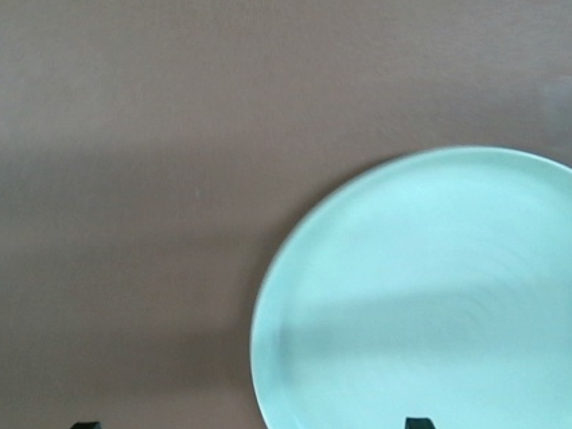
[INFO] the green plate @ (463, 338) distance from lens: 25 centimeters
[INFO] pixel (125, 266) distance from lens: 24 centimeters
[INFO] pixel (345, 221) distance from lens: 23 centimeters
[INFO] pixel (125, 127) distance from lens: 23 centimeters
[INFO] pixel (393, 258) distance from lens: 24 centimeters
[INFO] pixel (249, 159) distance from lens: 23 centimeters
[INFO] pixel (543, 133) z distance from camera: 23 centimeters
